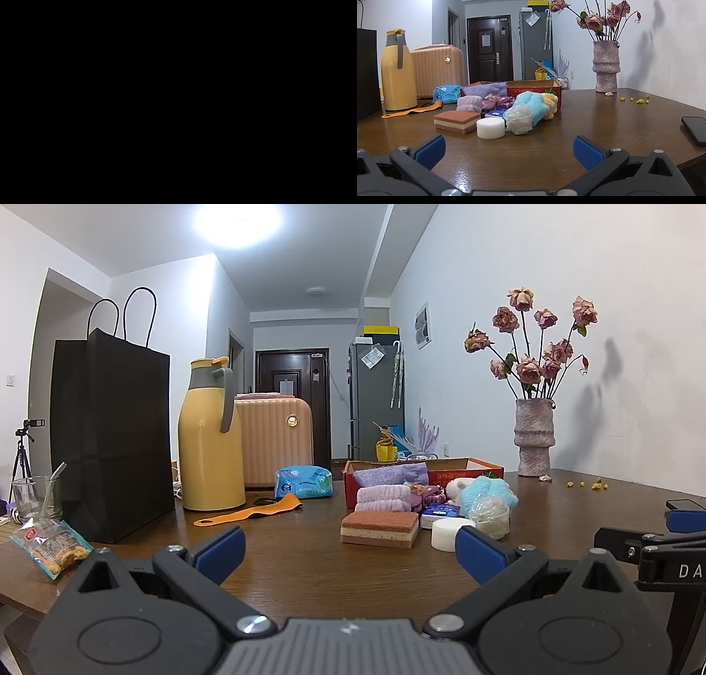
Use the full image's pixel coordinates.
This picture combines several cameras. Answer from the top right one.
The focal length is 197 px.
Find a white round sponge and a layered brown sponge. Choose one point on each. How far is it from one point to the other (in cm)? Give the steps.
White round sponge: pixel (491, 128), depth ~ 38.6 cm
Layered brown sponge: pixel (457, 122), depth ~ 42.3 cm
Offset across the image ~ 8.0 cm
Depth offset = 42.3 - 38.6 = 3.7 cm
Distance = sqrt(offset across the image**2 + depth offset**2) = sqrt(8.0**2 + 3.7**2) = 8.8 cm
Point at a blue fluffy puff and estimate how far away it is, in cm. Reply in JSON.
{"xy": [533, 107], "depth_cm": 44.5}
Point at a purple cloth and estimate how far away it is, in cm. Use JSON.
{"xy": [484, 89], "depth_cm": 59.9}
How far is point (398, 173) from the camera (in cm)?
7.6
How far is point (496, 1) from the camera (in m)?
4.908
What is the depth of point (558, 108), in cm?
60.6
